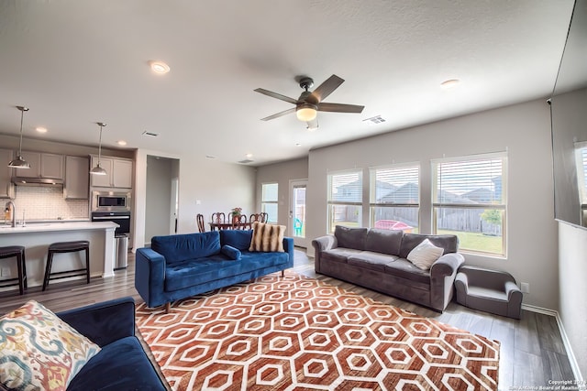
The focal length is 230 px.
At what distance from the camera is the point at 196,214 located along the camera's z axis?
702 centimetres

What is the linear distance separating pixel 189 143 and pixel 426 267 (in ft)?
17.3

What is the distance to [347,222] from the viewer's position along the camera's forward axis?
17.2 ft

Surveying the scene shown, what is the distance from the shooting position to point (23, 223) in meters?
3.67

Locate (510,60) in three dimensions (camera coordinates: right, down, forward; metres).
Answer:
(2.05, -1.27, 2.18)

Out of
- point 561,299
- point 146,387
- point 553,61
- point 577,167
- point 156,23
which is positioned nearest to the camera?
point 146,387

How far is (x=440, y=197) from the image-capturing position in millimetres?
3828

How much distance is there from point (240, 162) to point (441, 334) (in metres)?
6.84

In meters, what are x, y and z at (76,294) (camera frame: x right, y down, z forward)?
(-3.03, 1.38, 3.22)

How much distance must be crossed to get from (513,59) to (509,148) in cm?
150

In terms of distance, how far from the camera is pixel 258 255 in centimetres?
378

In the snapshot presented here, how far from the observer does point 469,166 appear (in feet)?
11.7

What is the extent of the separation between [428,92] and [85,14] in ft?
11.0

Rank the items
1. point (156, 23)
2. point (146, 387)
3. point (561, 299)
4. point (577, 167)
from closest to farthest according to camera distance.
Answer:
point (146, 387) → point (577, 167) → point (156, 23) → point (561, 299)

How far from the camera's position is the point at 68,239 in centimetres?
367

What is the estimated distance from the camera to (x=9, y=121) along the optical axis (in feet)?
12.9

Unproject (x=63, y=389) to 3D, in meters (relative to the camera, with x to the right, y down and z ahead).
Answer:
(-1.02, 0.86, 1.03)

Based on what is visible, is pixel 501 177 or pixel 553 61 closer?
pixel 553 61

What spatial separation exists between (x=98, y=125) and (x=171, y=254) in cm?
287

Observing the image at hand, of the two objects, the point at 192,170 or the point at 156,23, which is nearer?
the point at 156,23

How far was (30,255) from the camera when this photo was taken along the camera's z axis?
340 centimetres

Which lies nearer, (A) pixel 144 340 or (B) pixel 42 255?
(A) pixel 144 340

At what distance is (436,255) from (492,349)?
1213 millimetres
